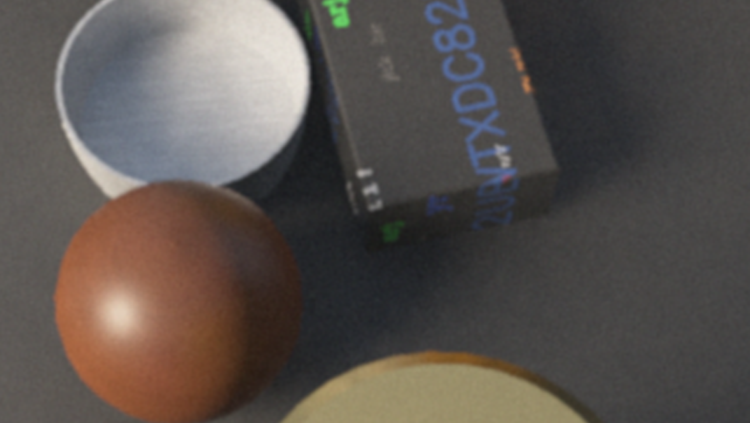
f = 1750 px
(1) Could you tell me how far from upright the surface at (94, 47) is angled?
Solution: roughly 7 deg
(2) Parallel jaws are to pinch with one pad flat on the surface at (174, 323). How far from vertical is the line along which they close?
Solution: roughly 36 deg
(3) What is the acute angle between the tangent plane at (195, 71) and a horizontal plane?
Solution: roughly 0 deg
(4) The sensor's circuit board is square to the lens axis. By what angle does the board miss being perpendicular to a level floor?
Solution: roughly 62 deg
